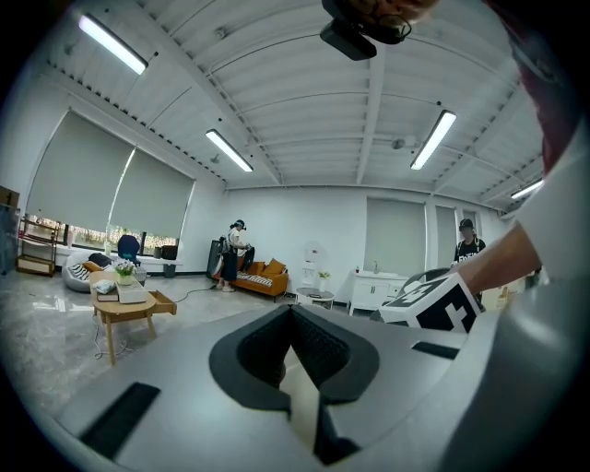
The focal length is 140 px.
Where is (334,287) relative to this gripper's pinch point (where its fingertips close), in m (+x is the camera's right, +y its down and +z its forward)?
(0.874, 1.031, 2.678)

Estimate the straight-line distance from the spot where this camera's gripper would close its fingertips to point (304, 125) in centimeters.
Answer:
234.5

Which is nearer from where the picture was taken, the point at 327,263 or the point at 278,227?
the point at 327,263

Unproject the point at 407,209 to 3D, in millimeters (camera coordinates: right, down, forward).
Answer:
(2662, -612, 2645)

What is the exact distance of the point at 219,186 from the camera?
12.296 ft

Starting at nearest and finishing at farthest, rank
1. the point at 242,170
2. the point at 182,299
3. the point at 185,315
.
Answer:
the point at 185,315 → the point at 182,299 → the point at 242,170

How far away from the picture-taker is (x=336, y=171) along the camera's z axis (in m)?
2.76

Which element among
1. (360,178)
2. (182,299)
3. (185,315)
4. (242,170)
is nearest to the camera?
(185,315)

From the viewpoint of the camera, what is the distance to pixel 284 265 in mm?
3136

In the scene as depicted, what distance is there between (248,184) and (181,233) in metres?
2.17

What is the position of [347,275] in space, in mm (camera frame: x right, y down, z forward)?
(1141, 819, 2748)

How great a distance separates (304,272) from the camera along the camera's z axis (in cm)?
281.2

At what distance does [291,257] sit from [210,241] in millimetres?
2432

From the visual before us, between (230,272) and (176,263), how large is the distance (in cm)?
149.7

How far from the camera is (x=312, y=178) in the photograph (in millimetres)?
3106

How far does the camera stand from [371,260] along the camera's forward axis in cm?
271.7

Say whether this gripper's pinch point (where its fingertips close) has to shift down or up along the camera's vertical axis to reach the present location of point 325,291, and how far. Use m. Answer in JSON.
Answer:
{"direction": "down", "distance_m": 0.863}

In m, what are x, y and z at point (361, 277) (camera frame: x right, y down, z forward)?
(1.210, 0.716, 2.235)

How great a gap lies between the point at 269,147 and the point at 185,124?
5.186ft

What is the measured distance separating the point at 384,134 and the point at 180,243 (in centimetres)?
462.0

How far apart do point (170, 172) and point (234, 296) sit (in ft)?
10.25

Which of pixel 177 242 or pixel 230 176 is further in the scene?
pixel 230 176

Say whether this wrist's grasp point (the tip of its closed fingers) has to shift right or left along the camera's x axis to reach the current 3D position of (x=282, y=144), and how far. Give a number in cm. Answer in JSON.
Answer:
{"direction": "left", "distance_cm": 18.4}

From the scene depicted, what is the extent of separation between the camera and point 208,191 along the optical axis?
3435 mm

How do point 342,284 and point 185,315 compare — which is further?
point 342,284

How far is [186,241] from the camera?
300.6cm

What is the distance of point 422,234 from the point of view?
2485 millimetres
